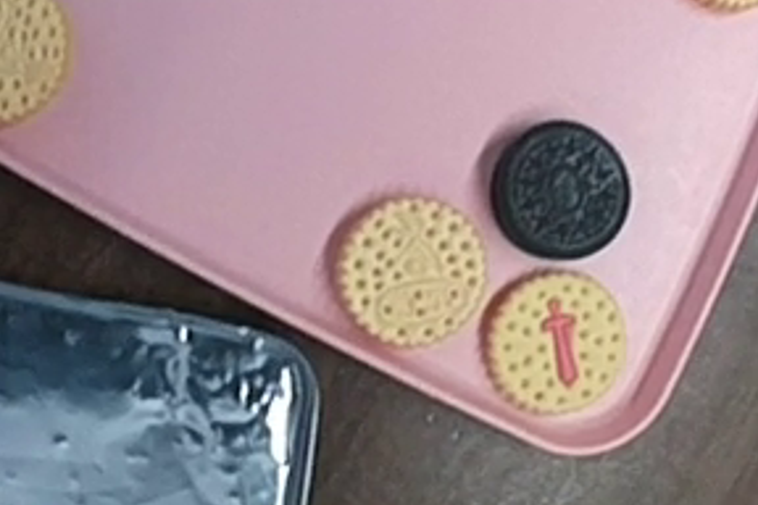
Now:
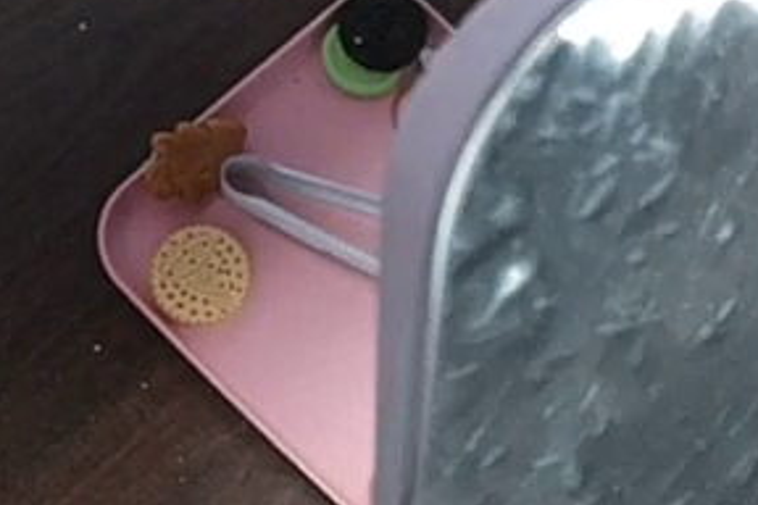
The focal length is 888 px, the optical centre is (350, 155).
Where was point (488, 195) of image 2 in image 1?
moved
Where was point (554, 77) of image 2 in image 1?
moved
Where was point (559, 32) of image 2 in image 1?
moved
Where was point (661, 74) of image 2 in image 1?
moved
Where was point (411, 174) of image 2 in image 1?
moved
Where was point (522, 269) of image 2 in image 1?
moved
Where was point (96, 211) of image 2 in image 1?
out of view
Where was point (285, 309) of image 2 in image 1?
[131, 57]
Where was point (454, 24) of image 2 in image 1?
out of view
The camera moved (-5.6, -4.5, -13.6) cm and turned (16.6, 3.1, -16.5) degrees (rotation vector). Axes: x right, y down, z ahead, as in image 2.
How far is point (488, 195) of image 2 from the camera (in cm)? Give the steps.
In image 1: it moved, so can't triangulate
Depth ≈ 8.5 cm
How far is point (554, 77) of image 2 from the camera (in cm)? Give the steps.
In image 1: it moved, so can't triangulate
Depth ≈ 8.3 cm
